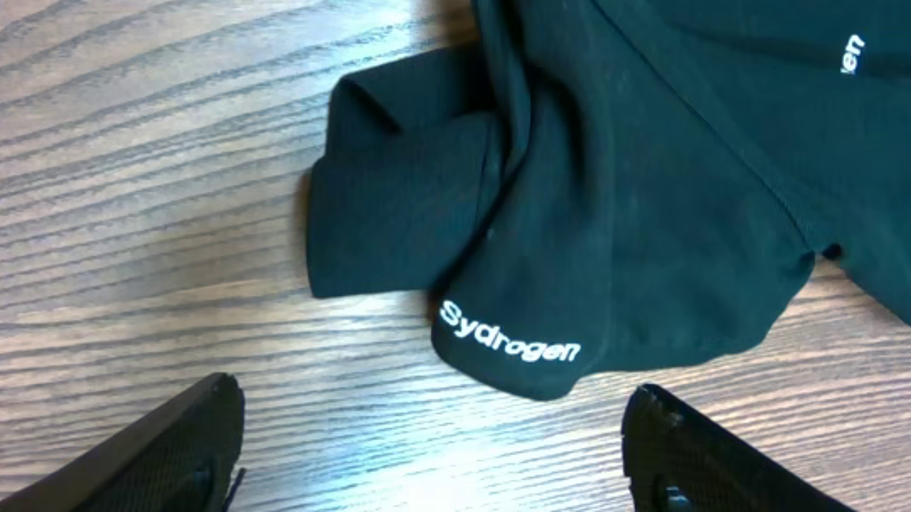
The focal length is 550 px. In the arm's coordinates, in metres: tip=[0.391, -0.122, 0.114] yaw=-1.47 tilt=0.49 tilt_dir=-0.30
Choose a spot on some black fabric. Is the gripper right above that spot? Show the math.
Black fabric: pixel (598, 172)
Going straight down, the gripper lands at: (372, 293)
Gap right in the picture ≈ 0.058 m
Gap up in the picture ≈ 0.044 m
Picture right, in the arm's axes = (cos(yaw), sin(yaw)) = (cos(-1.47), sin(-1.47)) = (0.101, -0.995)
Picture up, in the arm's axes = (-sin(yaw), cos(yaw)) = (0.995, 0.101)
Move = gap right * picture right + gap up * picture up = 0.058 * (0.101, -0.995) + 0.044 * (0.995, 0.101) = (0.050, -0.053) m
Goal = tip + move = (0.391, -0.122) + (0.050, -0.053) = (0.441, -0.175) m
Length of the move = sqrt(0.050^2 + (-0.053)^2) = 0.073 m
Lined up (within 0.02 m)? 0.073 >= 0.02, so no
